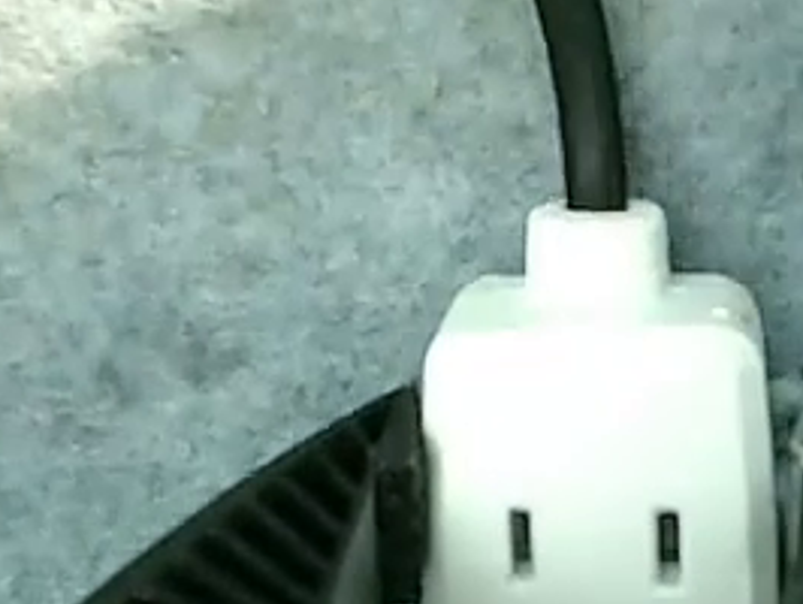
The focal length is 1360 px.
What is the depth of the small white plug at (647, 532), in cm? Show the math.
True size ≈ 2.9 cm
Opposite edges: (431, 536), (772, 530)
Apparent size = √((772 − 431)² + (536 − 530)²) = 341 px
Depth = focal length × true size ÷ apparent size = 1360 × 2.9 ÷ 341 = 11.6 cm
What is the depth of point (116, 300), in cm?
12.8
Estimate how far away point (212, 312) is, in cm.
12.8
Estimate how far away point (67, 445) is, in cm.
13.5
